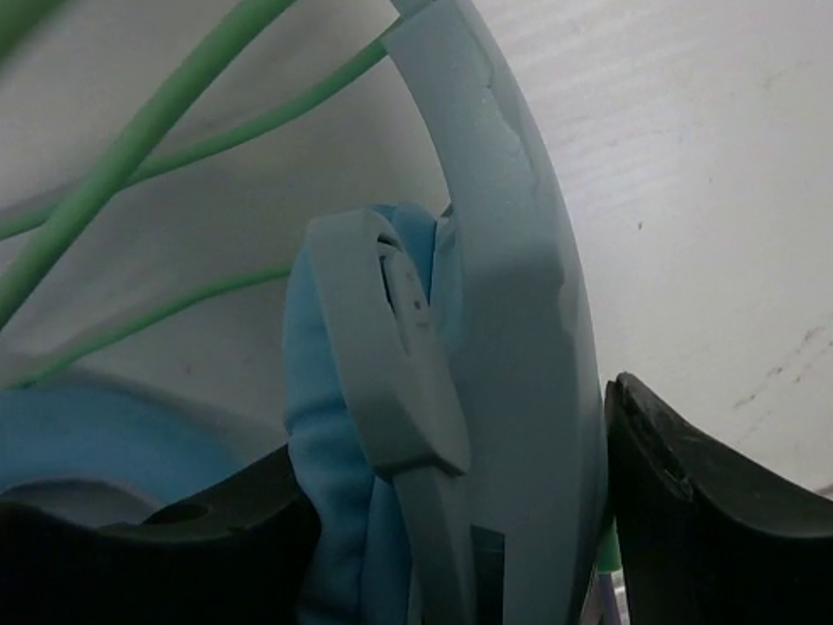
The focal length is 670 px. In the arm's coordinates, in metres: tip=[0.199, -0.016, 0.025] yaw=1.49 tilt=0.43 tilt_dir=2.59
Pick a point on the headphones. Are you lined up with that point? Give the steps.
Headphones: pixel (444, 419)
Where the gripper would land: (469, 296)
Offset right in the image: about -0.019 m
Offset up in the image: about 0.038 m (measured in the arm's xy plane; from this camera angle, the point appears below the landing spot)
Image right, in the arm's axes = (cos(yaw), sin(yaw)) = (cos(1.49), sin(1.49)) = (0.081, 0.997)
Image up, in the arm's axes = (-sin(yaw), cos(yaw)) = (-0.997, 0.081)
Move = offset right * image right + offset up * image up = -0.019 * (0.081, 0.997) + 0.038 * (-0.997, 0.081) = (-0.039, -0.016) m
Goal = tip + move = (0.199, -0.016) + (-0.039, -0.016) = (0.160, -0.032) m
Distance to move = sqrt((-0.039)^2 + (-0.016)^2) = 0.042 m
Lined up (within 0.02 m)? 0.042 >= 0.02, so no
